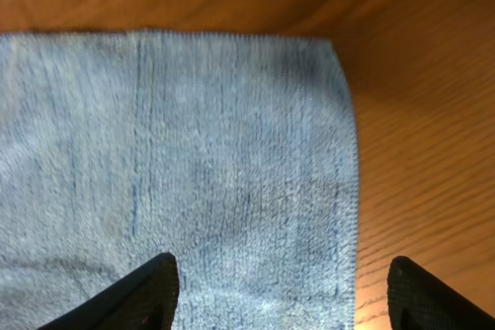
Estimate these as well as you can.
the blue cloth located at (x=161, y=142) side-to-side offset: Left: 73mm.
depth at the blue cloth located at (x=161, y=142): 196mm.
